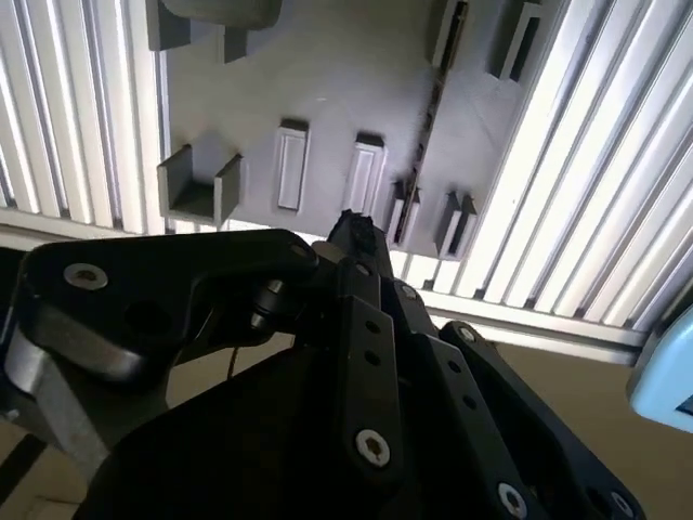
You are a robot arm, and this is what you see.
Estimate depth: point (x=126, y=248). No need to be exact.
Answer:
80 mm
At what distance from the camera does point (x=409, y=89) appear? No need to be exact.
Answer:
245 mm
which is deeper point (x=590, y=126) or point (x=43, y=430)
Answer:
point (x=590, y=126)
i need the depth for point (x=382, y=242)
No need to be exact.
Answer:
153 mm
What's the distance to point (x=402, y=436) from the camera position? No need to be exact.
Answer:
68 mm
How far is point (x=117, y=311) from where the picture was taken? No need to be exact.
Answer:
68 mm
